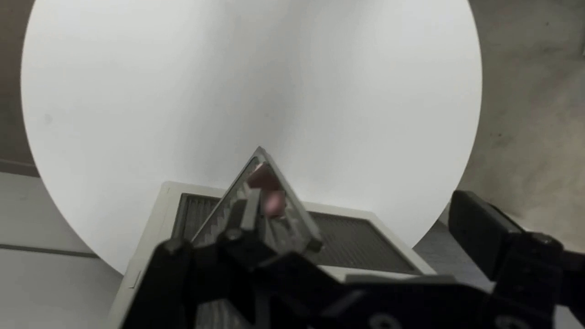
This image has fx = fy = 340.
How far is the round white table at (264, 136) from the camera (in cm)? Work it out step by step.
Real size ≈ 91.4 cm
Endpoints: (28, 136), (475, 136)
Size in the image = 475 − 28 = 447 px
Depth = focal length × real size / size in the image = 340 × 91.4 / 447 = 69.5 cm
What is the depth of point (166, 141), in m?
0.646
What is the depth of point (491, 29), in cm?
154.3
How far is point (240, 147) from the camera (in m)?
0.675
